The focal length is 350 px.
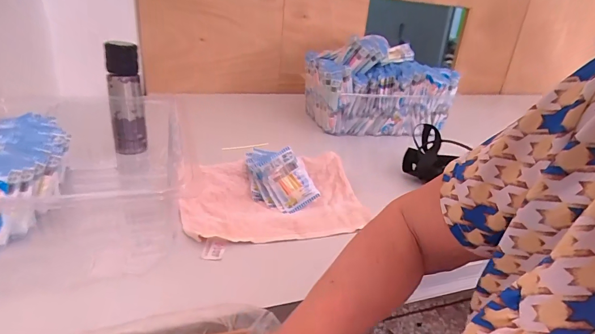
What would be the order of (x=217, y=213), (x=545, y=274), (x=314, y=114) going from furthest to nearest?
1. (x=314, y=114)
2. (x=217, y=213)
3. (x=545, y=274)

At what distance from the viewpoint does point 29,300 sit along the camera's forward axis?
40.7cm

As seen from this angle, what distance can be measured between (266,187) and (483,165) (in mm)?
395

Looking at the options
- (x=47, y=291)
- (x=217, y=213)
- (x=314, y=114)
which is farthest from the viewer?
(x=314, y=114)

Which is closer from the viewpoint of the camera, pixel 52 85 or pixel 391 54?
pixel 391 54

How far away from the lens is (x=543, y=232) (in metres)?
0.218

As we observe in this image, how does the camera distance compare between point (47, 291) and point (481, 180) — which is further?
point (47, 291)

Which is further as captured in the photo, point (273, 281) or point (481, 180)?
point (273, 281)

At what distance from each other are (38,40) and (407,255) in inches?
47.84

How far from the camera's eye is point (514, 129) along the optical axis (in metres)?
0.251

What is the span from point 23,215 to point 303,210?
40.3 centimetres

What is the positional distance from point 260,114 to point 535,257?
4.067 feet

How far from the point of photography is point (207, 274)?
0.461m

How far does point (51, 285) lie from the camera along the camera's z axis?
42.0cm

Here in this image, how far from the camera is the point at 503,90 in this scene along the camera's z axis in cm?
186.2

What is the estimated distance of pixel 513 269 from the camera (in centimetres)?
24.5

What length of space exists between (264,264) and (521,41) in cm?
186.4

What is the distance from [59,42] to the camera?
1.031 meters

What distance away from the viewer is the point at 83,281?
436 millimetres

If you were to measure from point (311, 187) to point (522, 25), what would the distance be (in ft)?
5.527

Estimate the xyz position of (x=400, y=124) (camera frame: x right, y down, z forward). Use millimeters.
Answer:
(307, -126, 1040)

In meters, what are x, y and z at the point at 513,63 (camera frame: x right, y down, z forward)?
(1.090, -0.526, 1.762)

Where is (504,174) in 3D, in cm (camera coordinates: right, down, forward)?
(15.0, 0.6, 25.3)
